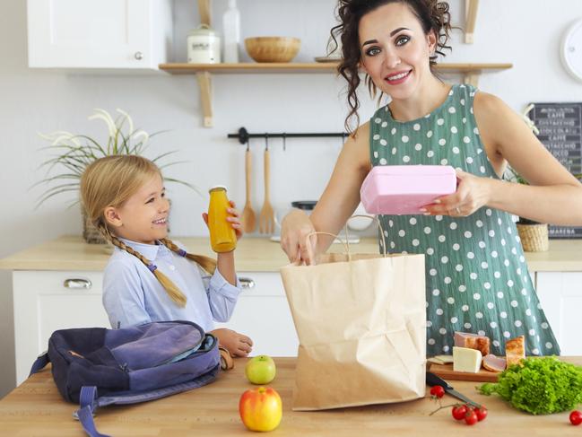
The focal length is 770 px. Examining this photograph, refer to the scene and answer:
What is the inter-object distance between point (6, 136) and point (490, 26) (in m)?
2.11

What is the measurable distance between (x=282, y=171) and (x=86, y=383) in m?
2.05

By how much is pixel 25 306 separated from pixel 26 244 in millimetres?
663

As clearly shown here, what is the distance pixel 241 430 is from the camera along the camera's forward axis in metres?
1.24

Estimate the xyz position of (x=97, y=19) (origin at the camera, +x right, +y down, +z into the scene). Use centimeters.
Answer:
(-72, -74, 287)

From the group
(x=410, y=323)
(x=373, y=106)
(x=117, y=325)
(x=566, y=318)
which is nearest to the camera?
(x=410, y=323)

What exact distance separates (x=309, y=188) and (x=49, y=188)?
1.12 meters

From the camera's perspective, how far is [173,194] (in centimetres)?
331

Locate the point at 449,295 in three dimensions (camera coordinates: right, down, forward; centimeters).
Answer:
(36, 17, 173)

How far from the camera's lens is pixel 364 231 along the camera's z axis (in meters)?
3.28

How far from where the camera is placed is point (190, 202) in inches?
130

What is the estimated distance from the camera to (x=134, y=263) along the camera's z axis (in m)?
1.82

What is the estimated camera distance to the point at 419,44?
1.66 meters

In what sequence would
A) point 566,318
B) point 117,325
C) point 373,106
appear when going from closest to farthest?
point 117,325 < point 566,318 < point 373,106

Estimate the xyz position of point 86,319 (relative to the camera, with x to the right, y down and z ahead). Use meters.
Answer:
(-0.74, 0.37, 2.77)

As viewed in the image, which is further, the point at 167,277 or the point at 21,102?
the point at 21,102

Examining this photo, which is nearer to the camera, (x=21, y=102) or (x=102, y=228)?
(x=102, y=228)

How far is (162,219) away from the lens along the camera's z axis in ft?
6.28

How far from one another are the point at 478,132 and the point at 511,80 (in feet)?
5.40

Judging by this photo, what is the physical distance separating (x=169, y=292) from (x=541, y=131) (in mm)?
2023

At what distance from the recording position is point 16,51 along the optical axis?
3.28 metres

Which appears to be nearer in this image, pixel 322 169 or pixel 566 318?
pixel 566 318

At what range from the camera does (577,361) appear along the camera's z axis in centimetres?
158
